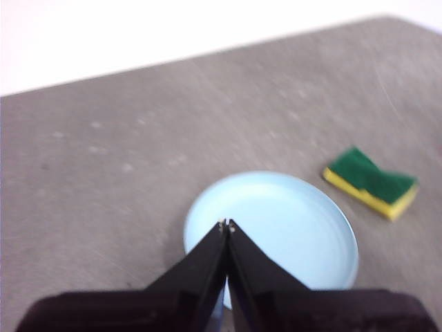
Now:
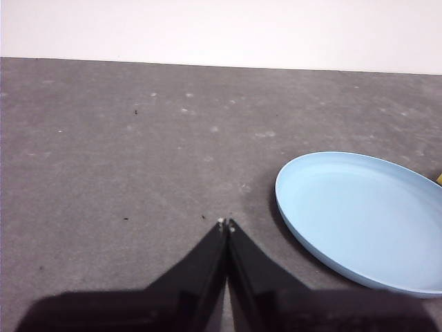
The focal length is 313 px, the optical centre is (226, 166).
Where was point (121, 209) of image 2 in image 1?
hidden
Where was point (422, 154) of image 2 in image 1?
[315, 145]
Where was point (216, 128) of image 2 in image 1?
[129, 166]
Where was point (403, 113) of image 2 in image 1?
[301, 93]
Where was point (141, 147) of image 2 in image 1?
[59, 216]
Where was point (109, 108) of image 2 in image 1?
[16, 171]
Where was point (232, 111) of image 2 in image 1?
[142, 137]
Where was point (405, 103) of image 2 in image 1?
[303, 78]
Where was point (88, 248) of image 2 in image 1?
out of view
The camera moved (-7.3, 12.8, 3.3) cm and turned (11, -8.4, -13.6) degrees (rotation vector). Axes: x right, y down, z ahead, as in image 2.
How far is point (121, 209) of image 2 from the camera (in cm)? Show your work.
Match in image 1: hidden, so can't triangulate
Estimated depth ≈ 30.7 cm
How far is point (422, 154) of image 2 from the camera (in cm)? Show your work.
Match in image 1: (315, 145)
Lens distortion: small
Corrected for the turn = (315, 145) rotated by (-11, 8.4, 13.6) degrees = (364, 234)
Parallax in y = 234 − 154 = 80 px
Pixels from centre = 234 − 166 = 68 px
Depth = (focal length × move down − pixels from centre × move ahead) ÷ parallax = (313 × 12.8 − 68 × 3.3) ÷ 80 = (4006.4 − 224.4) ÷ 80 = 3782 ÷ 80 = 47.3 cm
